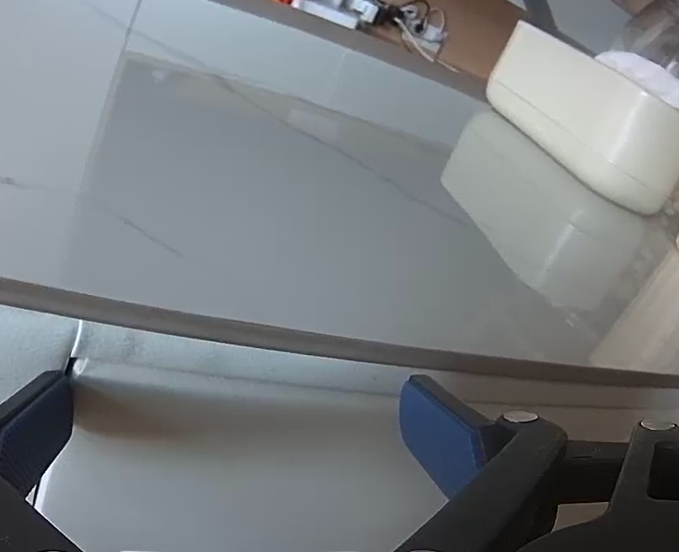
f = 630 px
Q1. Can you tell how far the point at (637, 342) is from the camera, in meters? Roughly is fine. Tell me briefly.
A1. Along the camera's viewing axis, the point at (637, 342) is 0.29m out.

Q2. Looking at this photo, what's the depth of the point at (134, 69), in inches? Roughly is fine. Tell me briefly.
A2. Looking through the camera, the point at (134, 69) is about 11in away.

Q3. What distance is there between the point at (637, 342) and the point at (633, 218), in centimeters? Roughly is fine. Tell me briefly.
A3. From the point at (637, 342) to the point at (633, 218) it is 30cm.

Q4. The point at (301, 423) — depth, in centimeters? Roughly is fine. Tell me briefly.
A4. The distance from the camera to the point at (301, 423) is 18cm.

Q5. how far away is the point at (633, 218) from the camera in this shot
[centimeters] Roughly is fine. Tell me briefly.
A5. The estimated depth of the point at (633, 218) from the camera is 55cm.

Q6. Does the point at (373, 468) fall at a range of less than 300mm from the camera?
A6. Yep

